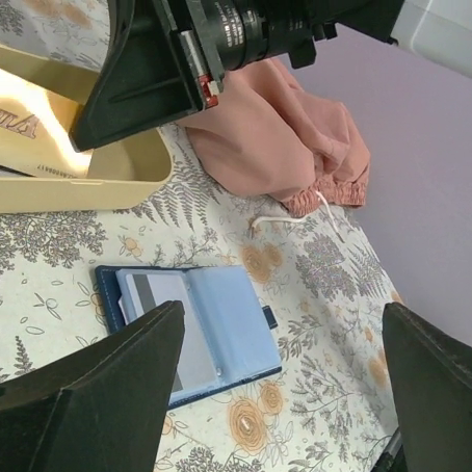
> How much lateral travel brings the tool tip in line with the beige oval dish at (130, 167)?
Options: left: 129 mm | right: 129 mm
left: 129 mm
